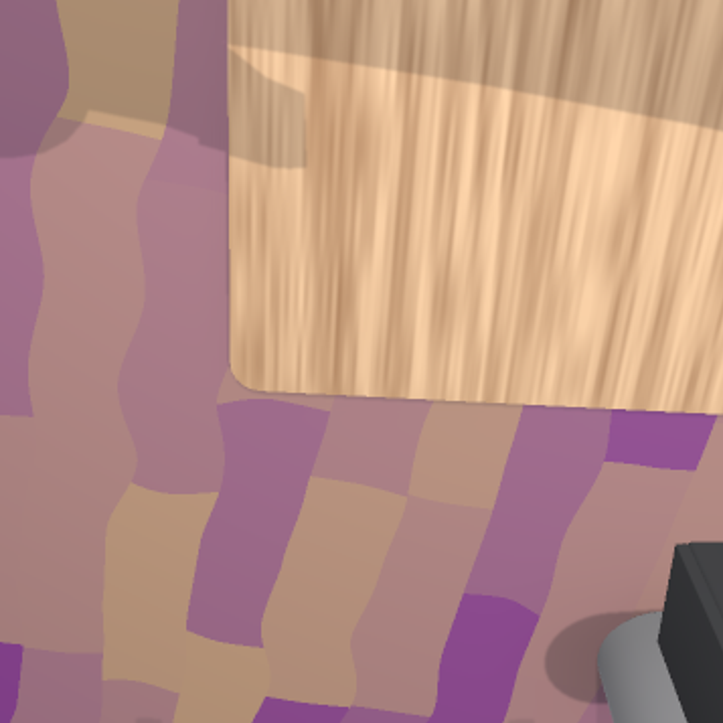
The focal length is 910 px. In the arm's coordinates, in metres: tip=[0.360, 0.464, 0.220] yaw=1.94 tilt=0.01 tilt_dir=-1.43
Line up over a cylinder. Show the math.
Cylinder: at (640, 681)
Going straight down, the gripper lands at: (337, 203)
Offset right in the picture ≈ 0.088 m
Offset up in the picture ≈ -0.146 m
Picture right, in the arm's axes = (cos(yaw), sin(yaw)) = (cos(1.94), sin(1.94)) = (-0.361, 0.933)
Picture up, in the arm's axes = (-sin(yaw), cos(yaw)) = (-0.933, -0.361)
Move = offset right × picture right + offset up × picture up = 0.088 × (-0.361, 0.933) + (-0.146) × (-0.933, -0.361) = (0.104, 0.135) m
Target = tip + move = (0.360, 0.464) + (0.104, 0.135) = (0.464, 0.599) m
Length of the move = √(0.104² + 0.135²) = 0.170 m
Lined up before the move (within 0.02 m)? 0.170 ≥ 0.02, so no
